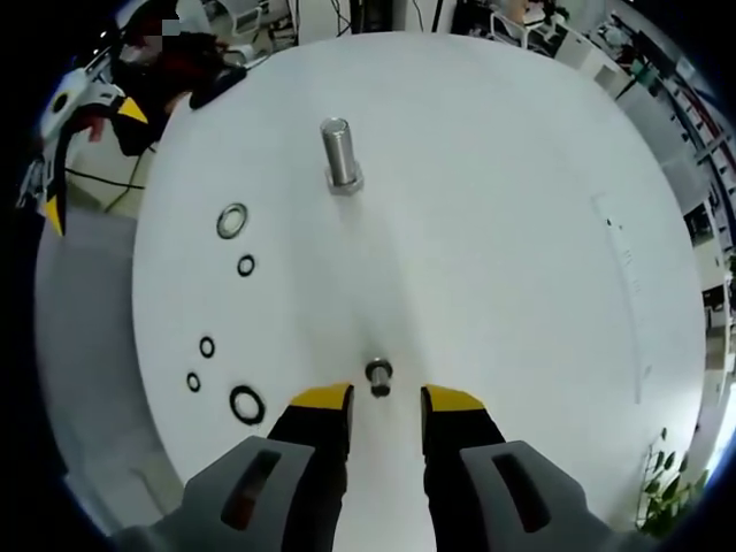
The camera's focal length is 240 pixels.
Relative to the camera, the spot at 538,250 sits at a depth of 19.0 centimeters.
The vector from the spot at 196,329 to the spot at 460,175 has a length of 28.0 centimeters.
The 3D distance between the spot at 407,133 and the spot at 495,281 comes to 16.6 centimeters.
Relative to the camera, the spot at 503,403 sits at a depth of 16.2 centimeters.
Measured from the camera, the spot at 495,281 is 18.3 centimeters away.
